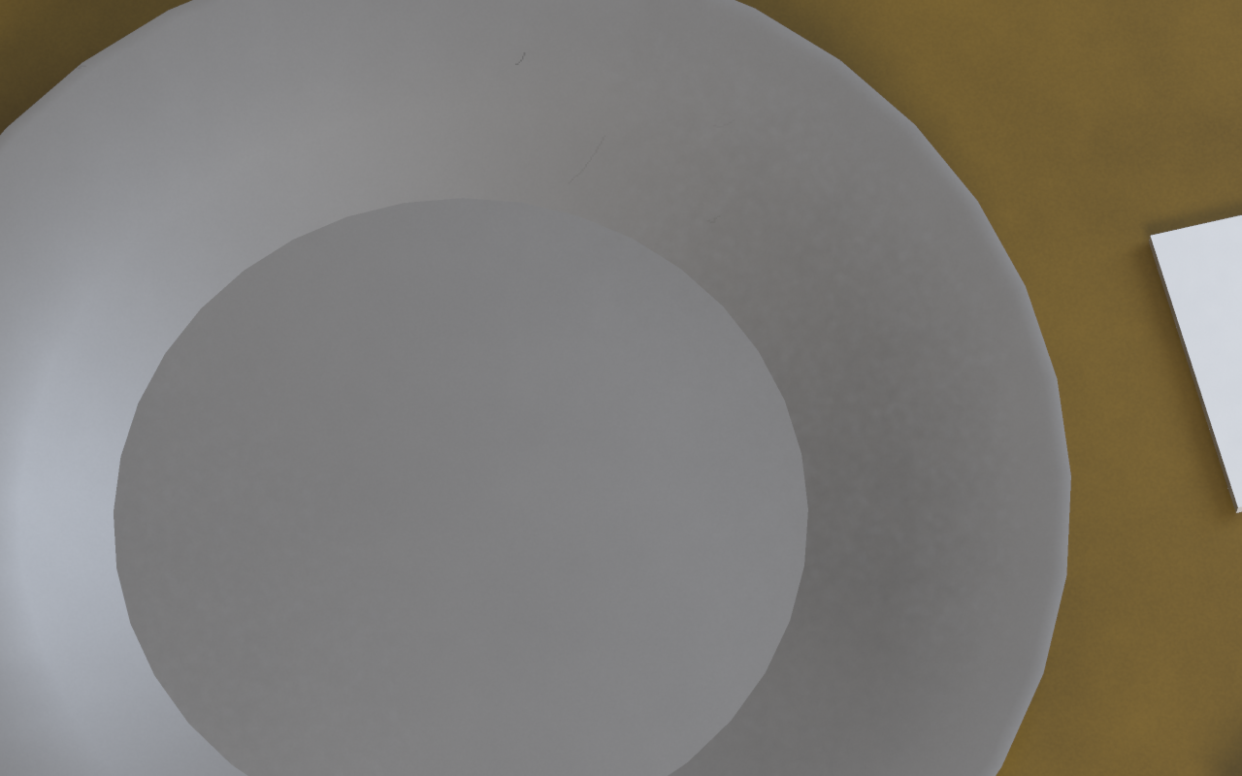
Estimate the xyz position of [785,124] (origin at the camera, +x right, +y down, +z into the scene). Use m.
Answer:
(0.035, -0.057, 1.017)

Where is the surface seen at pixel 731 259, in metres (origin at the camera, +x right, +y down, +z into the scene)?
(0.024, -0.028, 1.015)

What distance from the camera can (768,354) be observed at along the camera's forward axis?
1008 mm

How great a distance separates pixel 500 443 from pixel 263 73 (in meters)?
0.098

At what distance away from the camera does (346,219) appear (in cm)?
102.1

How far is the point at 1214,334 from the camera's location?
101.3 cm

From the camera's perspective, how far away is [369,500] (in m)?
0.995

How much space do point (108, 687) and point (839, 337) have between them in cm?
17.1

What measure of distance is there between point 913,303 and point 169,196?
16.1 centimetres

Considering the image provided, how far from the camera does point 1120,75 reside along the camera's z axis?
1041mm

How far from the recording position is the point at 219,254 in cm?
101.5

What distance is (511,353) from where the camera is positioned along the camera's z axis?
100.8cm

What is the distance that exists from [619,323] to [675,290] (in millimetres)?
14

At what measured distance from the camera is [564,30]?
40.37 inches

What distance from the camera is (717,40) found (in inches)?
40.22

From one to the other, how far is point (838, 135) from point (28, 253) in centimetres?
17.5

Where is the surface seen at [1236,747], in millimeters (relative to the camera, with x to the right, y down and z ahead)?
(127, 74, 979)

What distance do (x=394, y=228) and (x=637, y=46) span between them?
66 mm
